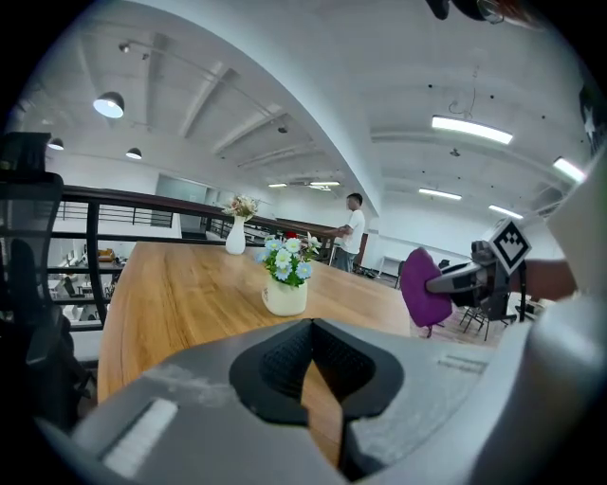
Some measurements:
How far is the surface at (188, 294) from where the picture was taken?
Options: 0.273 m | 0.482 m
0.273 m

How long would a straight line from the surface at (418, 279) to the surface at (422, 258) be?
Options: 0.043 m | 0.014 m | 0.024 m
0.043 m

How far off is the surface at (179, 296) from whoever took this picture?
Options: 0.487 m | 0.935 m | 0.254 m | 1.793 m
0.254 m

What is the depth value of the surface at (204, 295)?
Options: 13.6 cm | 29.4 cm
29.4 cm

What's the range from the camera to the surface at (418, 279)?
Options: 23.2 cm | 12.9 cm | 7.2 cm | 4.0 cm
23.2 cm

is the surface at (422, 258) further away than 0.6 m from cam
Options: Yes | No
No

